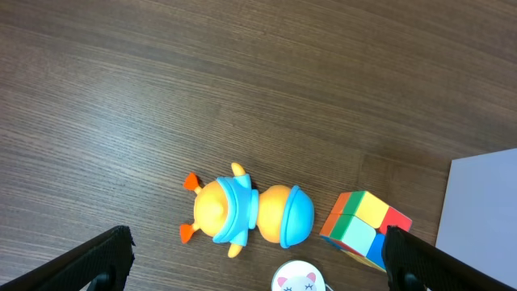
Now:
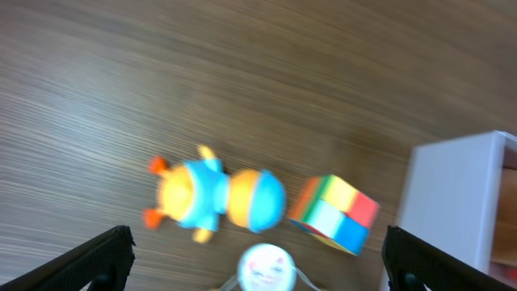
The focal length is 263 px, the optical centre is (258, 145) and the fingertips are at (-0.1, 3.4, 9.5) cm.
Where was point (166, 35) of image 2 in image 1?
[197, 58]
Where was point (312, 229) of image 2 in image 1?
[343, 245]
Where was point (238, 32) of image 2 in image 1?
[265, 51]
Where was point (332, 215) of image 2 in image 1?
[363, 231]
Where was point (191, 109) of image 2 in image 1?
[220, 127]
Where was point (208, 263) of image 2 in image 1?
[240, 278]
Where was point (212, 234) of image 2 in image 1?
[242, 249]
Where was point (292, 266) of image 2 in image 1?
[323, 283]
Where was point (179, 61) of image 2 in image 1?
[209, 82]
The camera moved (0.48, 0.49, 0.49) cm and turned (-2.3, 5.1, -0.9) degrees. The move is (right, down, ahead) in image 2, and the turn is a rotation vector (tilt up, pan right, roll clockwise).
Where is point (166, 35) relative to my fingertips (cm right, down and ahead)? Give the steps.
Match in image 1: (197, 58)
Lens distortion: small
With the camera's turn undone = (197, 58) rotated by (2.3, -5.1, 0.9) degrees = (172, 43)
Disparity in y = 43 − 35 = 8 px, too small to triangulate
Depth ≈ 27.3 cm
Right of the camera = (x − centre x) × depth / focal length = (166 − 258) × 27.3 / 263 = -9.5 cm
Down from the camera = (y − centre y) × depth / focal length = (35 − 145) × 27.3 / 263 = -11.4 cm
From the fingertips = (right, down, depth) − fingertips = (-9.5, -11.4, 27.3) − (-0.1, 3.4, 9.5) = (-9.4, -14.8, 17.8) cm
Between the fingers? no
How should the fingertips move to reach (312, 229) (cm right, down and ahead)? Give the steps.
Match in image 1: (343, 245)
Lens distortion: small
With the camera's turn undone = (343, 245) rotated by (2.3, -5.1, 0.9) degrees = (315, 232)
Disparity in x = 315 − 312 = 3 px, too small to triangulate
Depth ≈ 22.5 cm
Right of the camera = (x − centre x) × depth / focal length = (312 − 258) × 22.5 / 263 = 4.6 cm
Down from the camera = (y − centre y) × depth / focal length = (229 − 145) × 22.5 / 263 = 7.2 cm
From the fingertips = (right, down, depth) − fingertips = (4.6, 7.2, 22.5) − (-0.1, 3.4, 9.5) = (4.7, 3.8, 13.0) cm
Between the fingers? no
